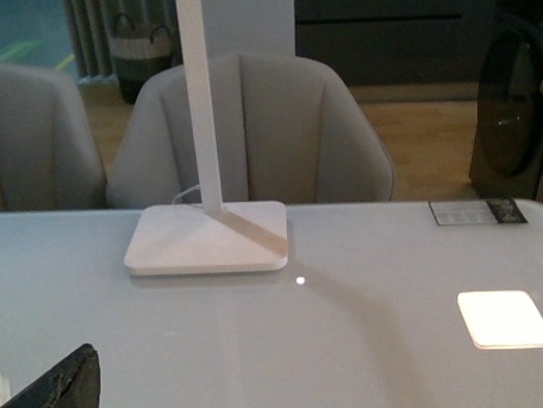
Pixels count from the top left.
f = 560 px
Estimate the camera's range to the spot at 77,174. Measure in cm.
About 101.4 centimetres.

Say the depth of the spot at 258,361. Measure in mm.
About 611 millimetres.

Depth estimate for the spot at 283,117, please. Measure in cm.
About 104.5 centimetres.

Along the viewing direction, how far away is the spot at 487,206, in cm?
About 90.7 centimetres.

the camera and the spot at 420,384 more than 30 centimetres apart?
Yes.

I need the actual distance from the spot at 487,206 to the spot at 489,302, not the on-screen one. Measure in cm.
About 26.2 centimetres.

